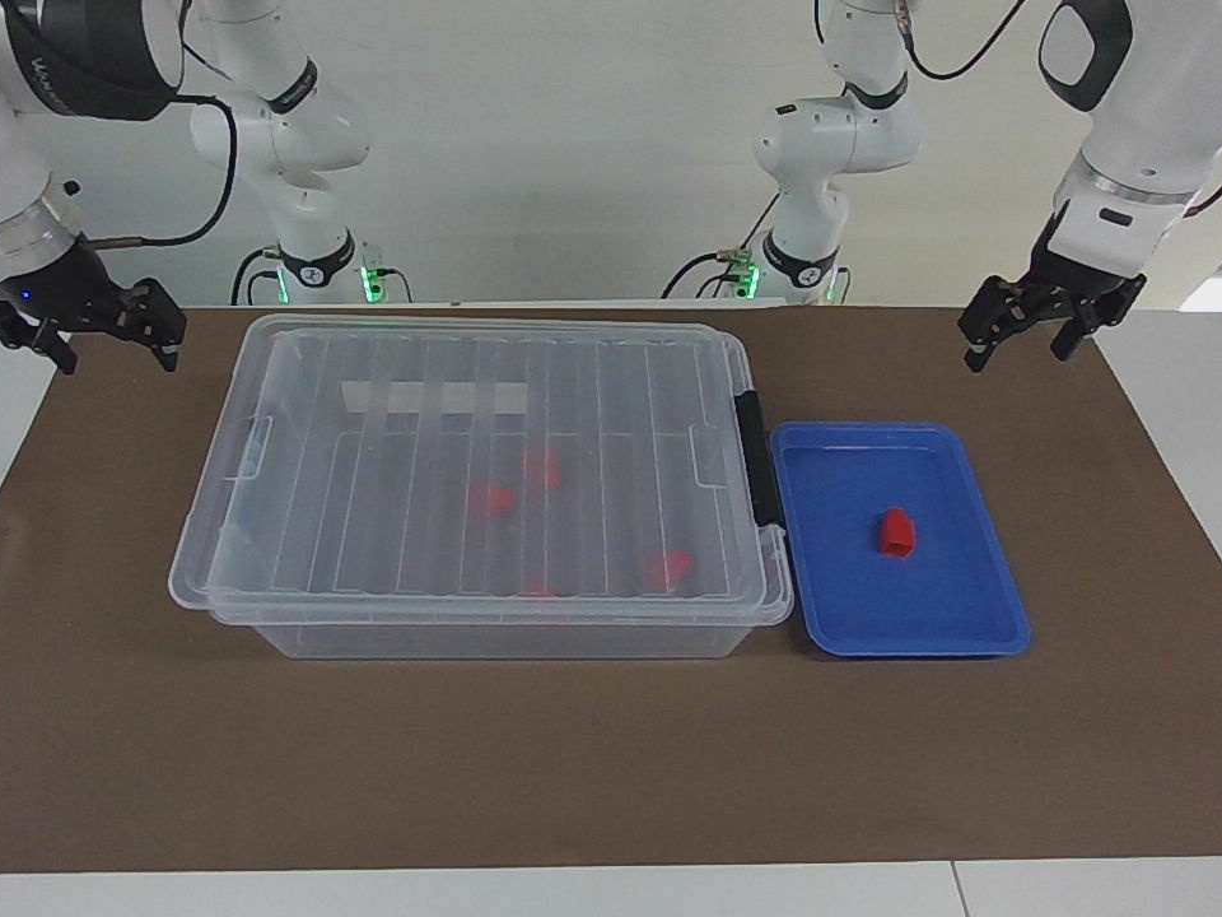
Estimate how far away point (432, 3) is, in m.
1.459
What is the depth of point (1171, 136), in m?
0.536
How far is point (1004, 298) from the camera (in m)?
0.669
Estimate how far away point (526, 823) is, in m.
0.804
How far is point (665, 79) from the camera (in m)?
1.598
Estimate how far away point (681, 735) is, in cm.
86.2
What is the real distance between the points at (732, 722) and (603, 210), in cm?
132.5
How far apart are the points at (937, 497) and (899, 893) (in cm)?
49.4
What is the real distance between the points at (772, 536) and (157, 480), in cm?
79.4
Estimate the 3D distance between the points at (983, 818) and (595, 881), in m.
0.411
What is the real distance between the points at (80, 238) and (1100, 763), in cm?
111.0
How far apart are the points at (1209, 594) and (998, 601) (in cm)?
28.4
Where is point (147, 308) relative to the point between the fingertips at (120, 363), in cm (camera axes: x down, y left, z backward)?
-3.5, -6.9, 8.2
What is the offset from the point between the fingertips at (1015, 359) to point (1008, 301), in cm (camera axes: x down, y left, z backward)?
-3.9, 5.9, 9.2
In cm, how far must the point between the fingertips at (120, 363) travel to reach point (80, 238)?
15.7
